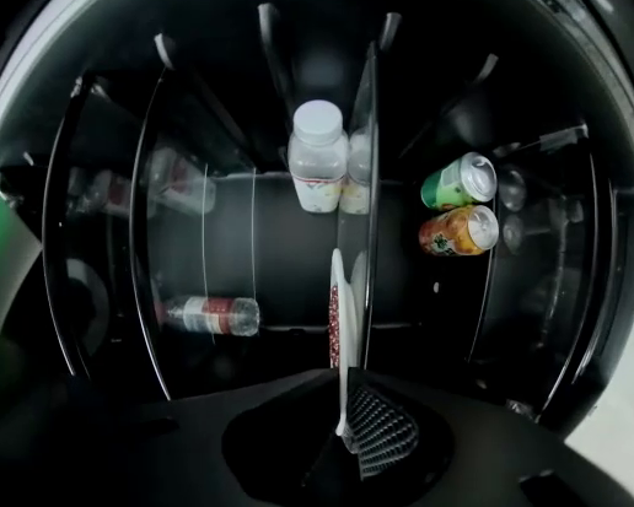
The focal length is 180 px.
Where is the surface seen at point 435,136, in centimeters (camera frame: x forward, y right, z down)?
(17.7, 13.2, -14.2)

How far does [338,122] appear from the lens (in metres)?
0.143

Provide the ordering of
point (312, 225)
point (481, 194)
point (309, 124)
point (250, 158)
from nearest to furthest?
point (309, 124), point (481, 194), point (250, 158), point (312, 225)

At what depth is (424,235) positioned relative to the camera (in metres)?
0.262

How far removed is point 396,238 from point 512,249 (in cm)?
19.1

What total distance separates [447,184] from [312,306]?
28.3cm

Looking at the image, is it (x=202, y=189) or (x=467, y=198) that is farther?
(x=202, y=189)

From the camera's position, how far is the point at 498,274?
0.587 feet

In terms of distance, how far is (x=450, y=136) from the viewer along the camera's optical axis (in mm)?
168

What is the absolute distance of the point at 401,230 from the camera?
319 millimetres

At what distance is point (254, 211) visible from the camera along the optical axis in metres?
0.324

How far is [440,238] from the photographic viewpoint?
0.224m

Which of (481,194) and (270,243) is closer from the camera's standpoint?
(481,194)

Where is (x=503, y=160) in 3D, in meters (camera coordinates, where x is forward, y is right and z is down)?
(0.164, 0.236, -0.134)

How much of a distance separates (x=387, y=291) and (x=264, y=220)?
0.836ft

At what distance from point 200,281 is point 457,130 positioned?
45.3 centimetres

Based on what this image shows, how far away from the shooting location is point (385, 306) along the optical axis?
324 mm

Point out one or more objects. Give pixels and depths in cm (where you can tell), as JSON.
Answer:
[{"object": "plate", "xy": [338, 294]}, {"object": "shelf", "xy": [375, 144]}, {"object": "bottle", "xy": [317, 151], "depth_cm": 16.7}]
